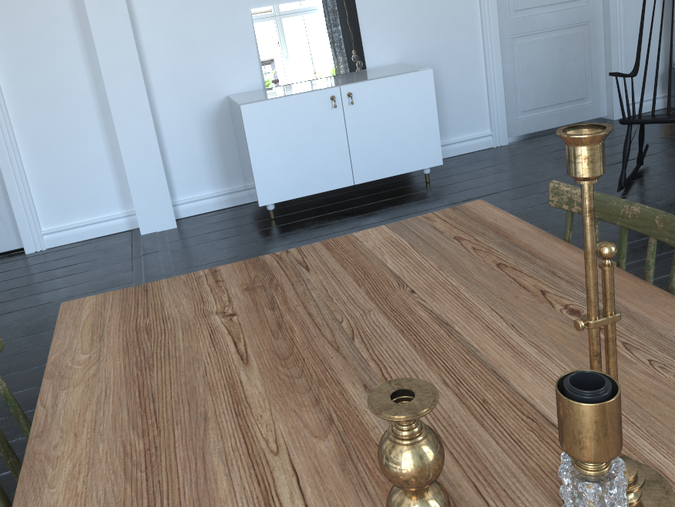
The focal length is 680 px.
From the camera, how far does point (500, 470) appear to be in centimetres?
82

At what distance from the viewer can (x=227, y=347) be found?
3.92 ft

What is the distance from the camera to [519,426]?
0.89 meters

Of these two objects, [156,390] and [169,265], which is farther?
[169,265]

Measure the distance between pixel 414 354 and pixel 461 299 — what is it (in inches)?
7.5

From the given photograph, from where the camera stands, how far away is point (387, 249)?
4.93 feet

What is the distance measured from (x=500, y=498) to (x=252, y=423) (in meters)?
0.36

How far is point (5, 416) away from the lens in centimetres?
250

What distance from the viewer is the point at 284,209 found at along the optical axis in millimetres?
4306

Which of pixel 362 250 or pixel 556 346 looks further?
pixel 362 250

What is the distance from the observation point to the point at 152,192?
417 cm

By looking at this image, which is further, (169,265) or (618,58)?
(618,58)

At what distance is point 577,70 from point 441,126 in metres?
1.20

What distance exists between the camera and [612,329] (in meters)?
0.67

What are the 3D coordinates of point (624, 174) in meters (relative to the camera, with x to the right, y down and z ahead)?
(1.54, -0.43, 3.61)

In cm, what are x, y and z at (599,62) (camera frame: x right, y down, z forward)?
(200, -145, 507)

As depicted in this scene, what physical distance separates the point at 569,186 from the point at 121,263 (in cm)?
297

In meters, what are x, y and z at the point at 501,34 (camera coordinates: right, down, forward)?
(1.18, -1.58, 4.77)

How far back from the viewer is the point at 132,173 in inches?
161

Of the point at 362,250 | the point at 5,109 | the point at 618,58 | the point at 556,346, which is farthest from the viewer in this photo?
the point at 618,58

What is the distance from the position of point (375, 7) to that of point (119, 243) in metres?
2.25

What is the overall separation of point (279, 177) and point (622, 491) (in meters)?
3.65

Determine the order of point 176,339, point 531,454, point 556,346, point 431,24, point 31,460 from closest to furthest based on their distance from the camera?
point 531,454 < point 31,460 < point 556,346 < point 176,339 < point 431,24
